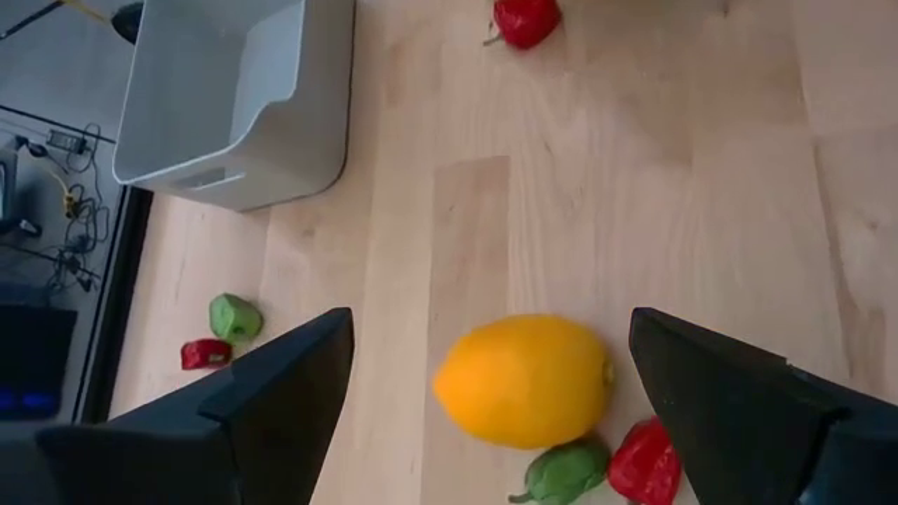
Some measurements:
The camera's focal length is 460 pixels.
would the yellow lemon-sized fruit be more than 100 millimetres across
no
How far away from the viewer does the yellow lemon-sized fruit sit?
175 millimetres
